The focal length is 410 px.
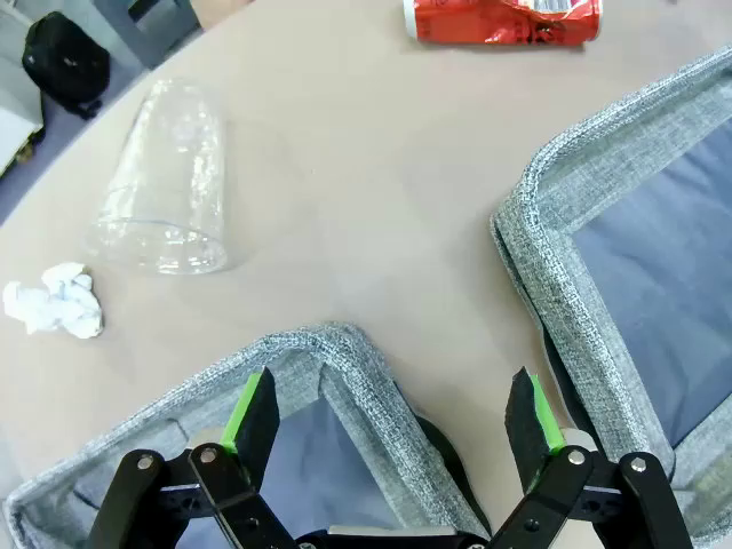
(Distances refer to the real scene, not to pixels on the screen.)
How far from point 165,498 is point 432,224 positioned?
0.199m

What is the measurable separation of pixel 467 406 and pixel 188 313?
7.38 inches

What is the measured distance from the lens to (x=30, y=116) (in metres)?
1.268

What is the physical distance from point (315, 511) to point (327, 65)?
0.964 feet

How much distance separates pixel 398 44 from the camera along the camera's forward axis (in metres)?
0.257

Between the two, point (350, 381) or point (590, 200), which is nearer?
point (350, 381)

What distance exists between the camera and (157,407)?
168 millimetres

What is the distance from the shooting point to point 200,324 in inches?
10.15

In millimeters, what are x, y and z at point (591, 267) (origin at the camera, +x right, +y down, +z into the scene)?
(128, -7, 217)

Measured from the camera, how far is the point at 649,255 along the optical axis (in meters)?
0.213

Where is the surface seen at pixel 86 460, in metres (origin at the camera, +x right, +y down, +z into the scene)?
(-0.168, 0.107, 0.188)

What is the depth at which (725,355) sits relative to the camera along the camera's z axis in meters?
0.196

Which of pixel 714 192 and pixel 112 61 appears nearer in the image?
pixel 714 192

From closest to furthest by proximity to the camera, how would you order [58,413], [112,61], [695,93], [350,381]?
[350,381] < [695,93] < [58,413] < [112,61]

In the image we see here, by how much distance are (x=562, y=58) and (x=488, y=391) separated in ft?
0.742

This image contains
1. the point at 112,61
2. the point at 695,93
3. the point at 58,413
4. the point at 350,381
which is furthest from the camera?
the point at 112,61

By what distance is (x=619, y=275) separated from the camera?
8.43 inches

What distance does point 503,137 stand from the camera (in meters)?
0.239

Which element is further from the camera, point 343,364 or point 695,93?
point 695,93

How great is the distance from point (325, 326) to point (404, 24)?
0.709 feet

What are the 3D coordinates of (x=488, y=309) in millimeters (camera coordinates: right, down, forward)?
(68, 17, 231)

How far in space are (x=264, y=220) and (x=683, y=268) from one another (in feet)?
0.885

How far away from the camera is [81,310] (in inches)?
10.48
